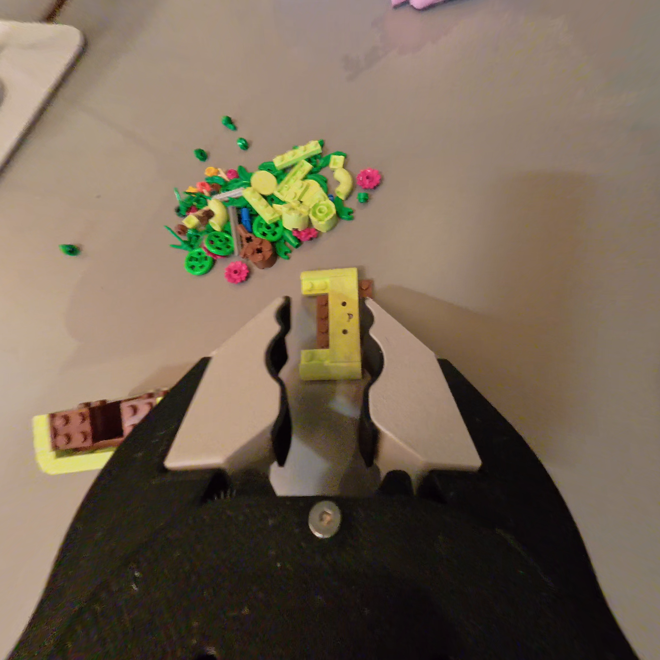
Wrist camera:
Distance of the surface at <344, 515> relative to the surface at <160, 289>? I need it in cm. It's about 18.2 cm.
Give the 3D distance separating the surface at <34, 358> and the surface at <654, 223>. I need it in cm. That's roughly 37.4 cm.
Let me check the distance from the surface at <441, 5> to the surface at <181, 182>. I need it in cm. roughly 23.7 cm
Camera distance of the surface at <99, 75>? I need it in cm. 24.5 cm.
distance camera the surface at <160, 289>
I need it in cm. Somewhere near 18.0 cm.
